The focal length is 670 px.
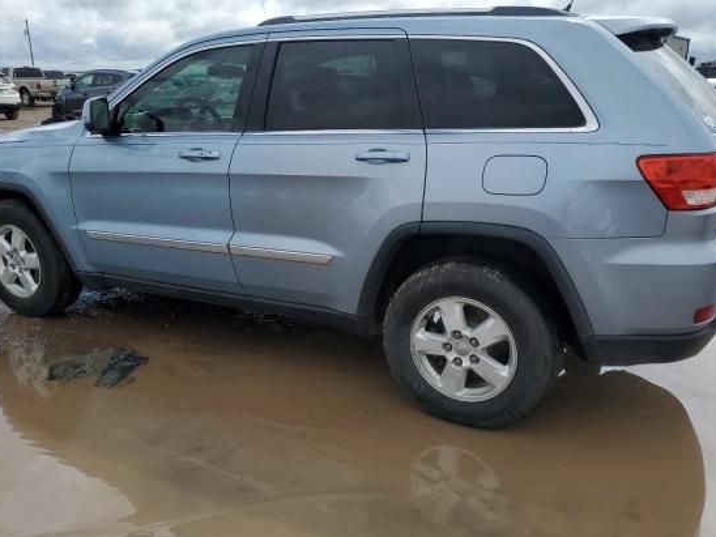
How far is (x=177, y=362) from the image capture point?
387 cm

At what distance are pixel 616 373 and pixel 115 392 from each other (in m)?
2.73

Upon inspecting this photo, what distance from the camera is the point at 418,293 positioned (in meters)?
3.03

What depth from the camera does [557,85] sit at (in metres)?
2.77

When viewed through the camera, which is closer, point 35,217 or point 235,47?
point 235,47

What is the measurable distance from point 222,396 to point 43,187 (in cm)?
181

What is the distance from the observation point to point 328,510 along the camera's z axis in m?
2.57

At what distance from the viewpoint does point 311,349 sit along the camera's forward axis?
407cm

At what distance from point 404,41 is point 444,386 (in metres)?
1.60

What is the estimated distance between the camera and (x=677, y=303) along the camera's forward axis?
2.66m

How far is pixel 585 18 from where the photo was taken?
2880mm

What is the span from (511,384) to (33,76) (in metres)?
32.1

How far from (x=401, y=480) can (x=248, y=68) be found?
2180mm

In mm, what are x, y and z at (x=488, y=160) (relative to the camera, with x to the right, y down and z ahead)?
(544, -454, 2816)

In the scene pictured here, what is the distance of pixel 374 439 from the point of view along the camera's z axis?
3076 millimetres

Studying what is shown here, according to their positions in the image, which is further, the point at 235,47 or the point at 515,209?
the point at 235,47

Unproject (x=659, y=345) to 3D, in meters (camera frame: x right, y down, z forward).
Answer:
(1.23, 0.31, 2.75)

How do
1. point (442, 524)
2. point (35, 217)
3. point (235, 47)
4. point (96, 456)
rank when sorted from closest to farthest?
point (442, 524)
point (96, 456)
point (235, 47)
point (35, 217)

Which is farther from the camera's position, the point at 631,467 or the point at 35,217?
the point at 35,217

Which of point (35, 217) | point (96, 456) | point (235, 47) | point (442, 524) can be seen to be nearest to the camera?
point (442, 524)

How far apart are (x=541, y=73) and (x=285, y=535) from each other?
2087mm

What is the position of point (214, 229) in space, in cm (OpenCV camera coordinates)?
(-76, -21, 356)

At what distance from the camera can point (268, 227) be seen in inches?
133
